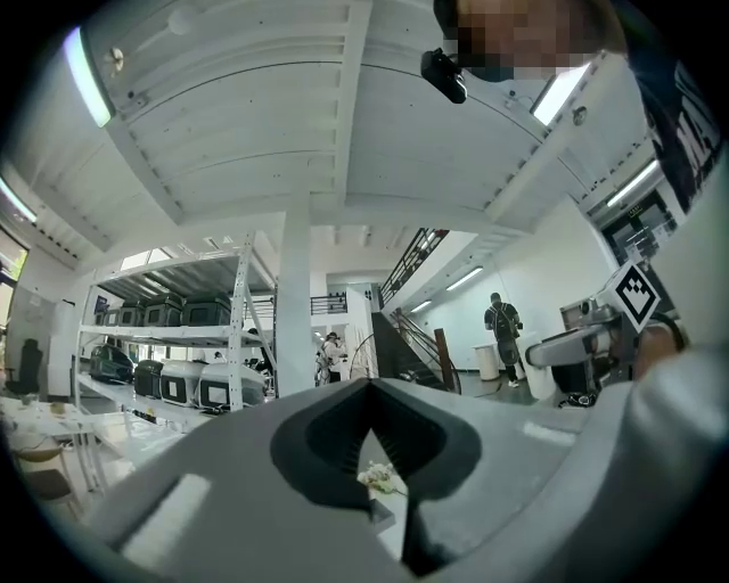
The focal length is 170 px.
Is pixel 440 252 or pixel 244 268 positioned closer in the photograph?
pixel 244 268

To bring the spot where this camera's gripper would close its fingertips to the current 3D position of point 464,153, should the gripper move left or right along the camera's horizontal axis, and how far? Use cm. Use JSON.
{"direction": "right", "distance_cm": 92.2}

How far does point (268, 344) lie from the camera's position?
1.063m

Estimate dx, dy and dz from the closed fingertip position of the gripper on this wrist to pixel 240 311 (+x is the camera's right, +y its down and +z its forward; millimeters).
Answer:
(-569, 28, 558)

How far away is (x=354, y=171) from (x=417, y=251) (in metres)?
3.103

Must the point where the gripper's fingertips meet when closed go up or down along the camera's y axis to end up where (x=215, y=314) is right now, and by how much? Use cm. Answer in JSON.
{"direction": "down", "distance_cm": 5.9}

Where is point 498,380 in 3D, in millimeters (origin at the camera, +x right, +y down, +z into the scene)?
(2426, 1612, 2490)

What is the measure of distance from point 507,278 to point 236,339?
3.969 metres

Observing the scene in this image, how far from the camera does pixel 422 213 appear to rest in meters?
1.754

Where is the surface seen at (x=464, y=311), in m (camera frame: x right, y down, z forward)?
(2.437, 0.451, 3.921)

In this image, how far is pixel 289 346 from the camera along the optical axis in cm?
105.6

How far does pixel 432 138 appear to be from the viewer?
1.116m

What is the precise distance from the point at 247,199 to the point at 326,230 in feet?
14.775

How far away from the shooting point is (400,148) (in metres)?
1.212

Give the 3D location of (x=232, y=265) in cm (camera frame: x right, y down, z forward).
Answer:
(-78.0, -16.2, 85.3)

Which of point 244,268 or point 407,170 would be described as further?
point 407,170

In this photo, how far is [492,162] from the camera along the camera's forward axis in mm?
1279

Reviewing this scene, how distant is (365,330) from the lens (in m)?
3.297

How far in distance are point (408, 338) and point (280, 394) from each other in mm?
4528

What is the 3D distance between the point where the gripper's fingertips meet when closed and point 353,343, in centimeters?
415.9

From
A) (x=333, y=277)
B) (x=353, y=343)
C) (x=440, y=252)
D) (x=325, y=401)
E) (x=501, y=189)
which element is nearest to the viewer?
(x=325, y=401)

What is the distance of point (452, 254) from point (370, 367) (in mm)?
2494

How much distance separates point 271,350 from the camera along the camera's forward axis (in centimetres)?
109.2

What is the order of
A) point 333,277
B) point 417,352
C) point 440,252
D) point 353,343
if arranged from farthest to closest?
1. point 333,277
2. point 417,352
3. point 353,343
4. point 440,252

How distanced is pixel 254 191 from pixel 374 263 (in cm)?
554.9

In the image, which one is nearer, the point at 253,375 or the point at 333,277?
the point at 253,375

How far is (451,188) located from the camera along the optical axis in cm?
163.7
